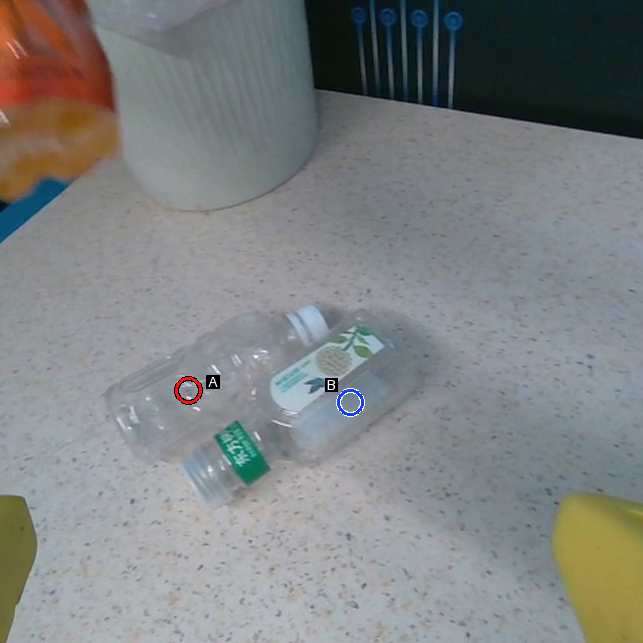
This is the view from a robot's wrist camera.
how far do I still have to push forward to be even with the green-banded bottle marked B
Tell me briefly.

The green-banded bottle marked B: 20.7 centimetres.

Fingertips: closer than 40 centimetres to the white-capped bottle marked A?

yes

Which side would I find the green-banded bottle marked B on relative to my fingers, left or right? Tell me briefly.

Right for the green-banded bottle marked B.

